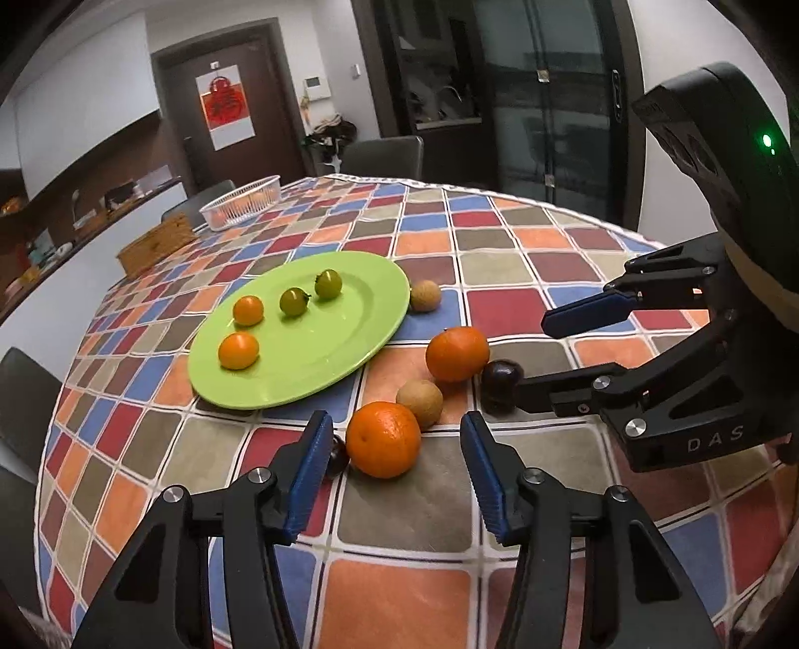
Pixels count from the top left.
<question>How broad is the larger round orange fruit at 384,436, in centimeters? Use a full sentence.</question>
<answer>The physical width of the larger round orange fruit at 384,436 comes out to 3.8 cm.</answer>
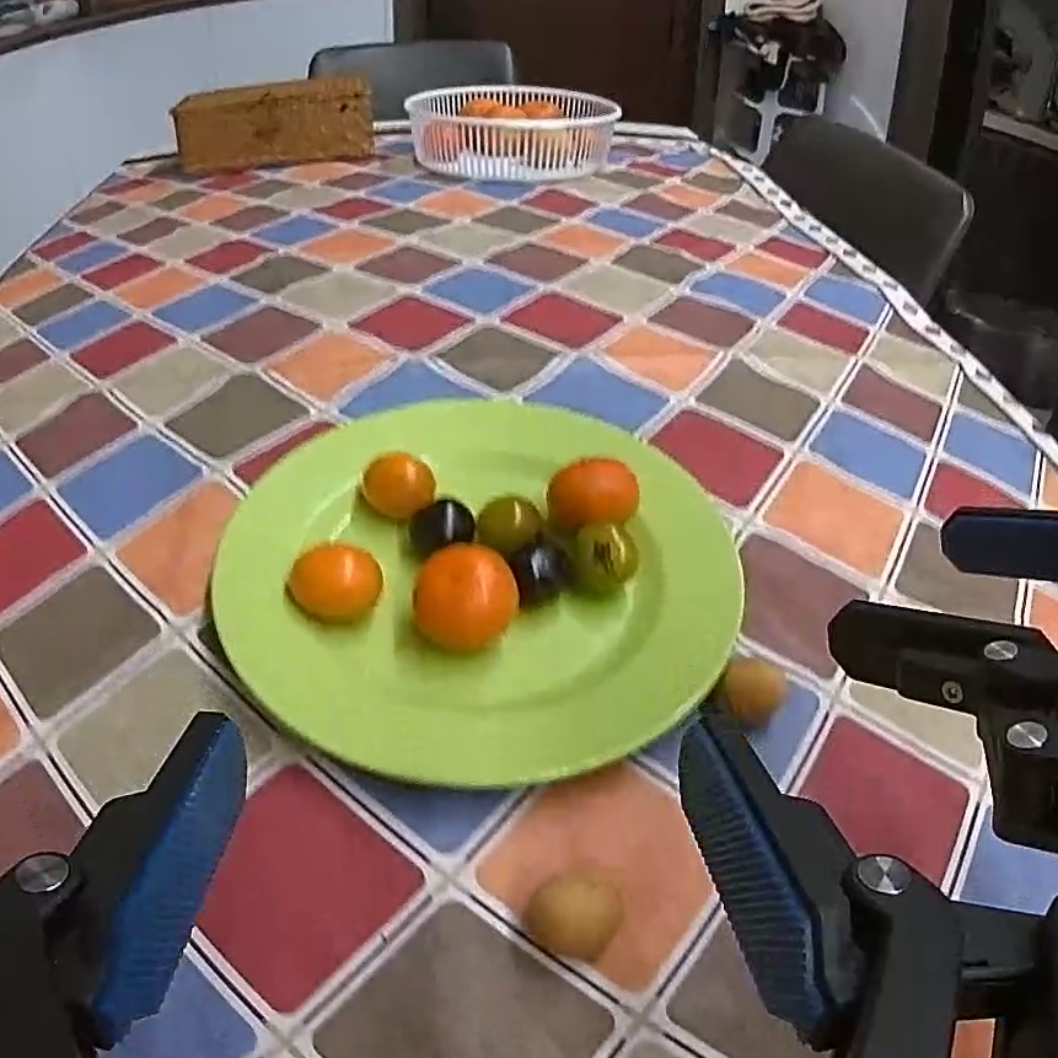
<question>How broad is the green plate at 583,683, in centimeters? Use a full sentence.</question>
<answer>The physical width of the green plate at 583,683 comes out to 21.6 cm.</answer>
